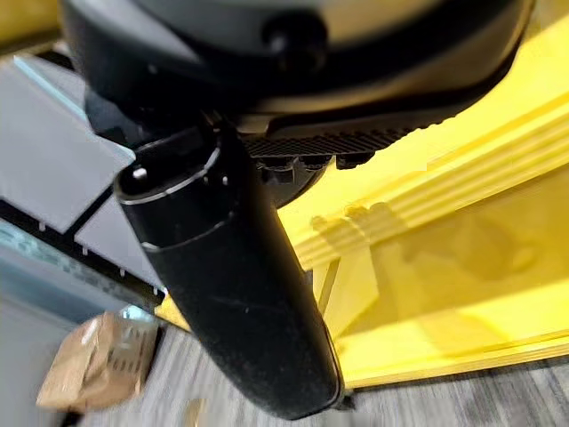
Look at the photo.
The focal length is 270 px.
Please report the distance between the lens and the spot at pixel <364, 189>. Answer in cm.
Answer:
26.4cm
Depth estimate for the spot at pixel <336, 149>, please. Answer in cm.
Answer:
7.9cm
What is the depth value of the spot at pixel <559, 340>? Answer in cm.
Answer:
38.7cm
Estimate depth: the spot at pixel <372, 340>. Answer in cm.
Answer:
56.9cm
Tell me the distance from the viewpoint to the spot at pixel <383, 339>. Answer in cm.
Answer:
55.6cm
